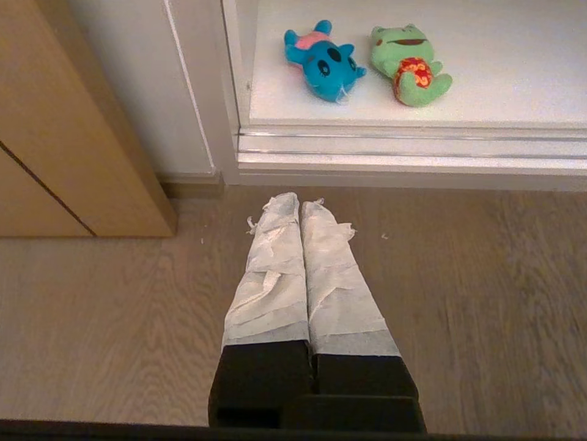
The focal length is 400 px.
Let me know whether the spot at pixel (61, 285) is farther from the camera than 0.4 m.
Yes.
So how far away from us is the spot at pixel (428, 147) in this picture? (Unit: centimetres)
The depth is 82.2 cm.
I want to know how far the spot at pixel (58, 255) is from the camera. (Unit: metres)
Close to 0.764 m.
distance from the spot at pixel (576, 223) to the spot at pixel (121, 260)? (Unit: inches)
~35.7 in
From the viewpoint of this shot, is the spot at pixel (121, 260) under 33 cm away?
No.
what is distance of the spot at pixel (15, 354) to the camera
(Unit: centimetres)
Close to 68.2 cm.
